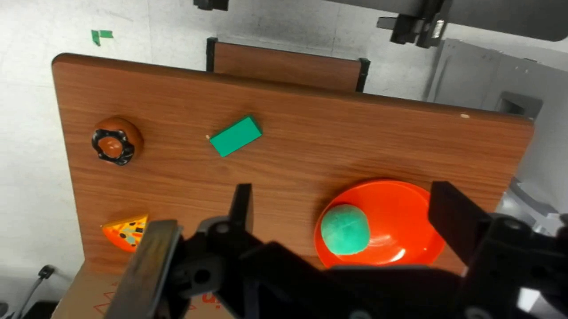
1. How far from the camera would you say pixel 191,228 is?
A) 9 inches B) 4 inches C) 19 inches
C)
2. Tell me whether pixel 452,87 is closer to the camera than the brown doughnut-like toy seen at 116,141.
A) Yes B) No
B)
3. how about the orange pizza-slice toy seen at 124,232, is it farther than 8 inches from the camera
A) No B) Yes
B)
4. I'd like the distance from the camera to pixel 31,215.
A) 116 inches B) 60 inches
B)
